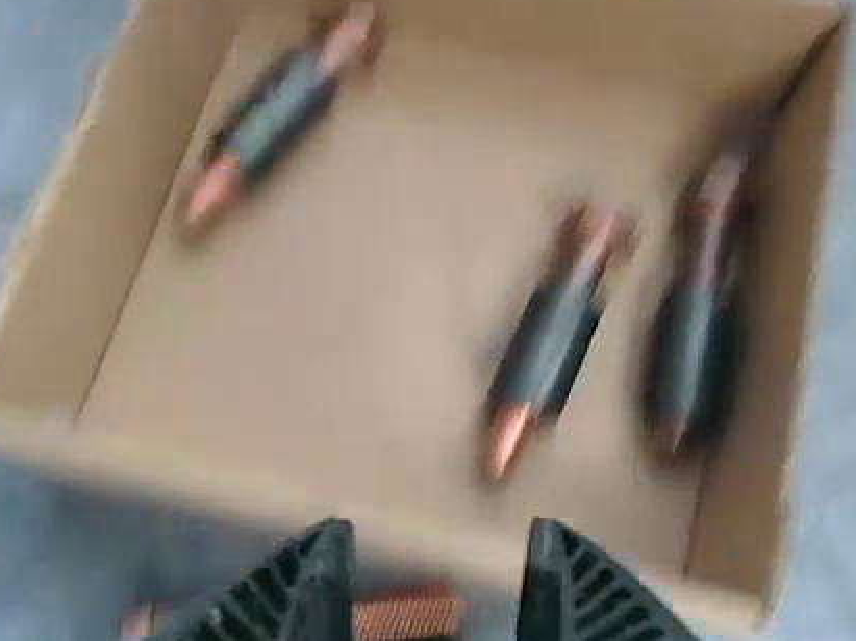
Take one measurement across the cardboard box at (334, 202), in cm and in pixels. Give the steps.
Actual size ≈ 15.7 cm
Edge pixels: (71, 135), (805, 324)
Size in the image = √((805 − 71)² + (324 − 135)²) = 758 px
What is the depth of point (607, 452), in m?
0.23
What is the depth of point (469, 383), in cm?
23.2
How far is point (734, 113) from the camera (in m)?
0.26
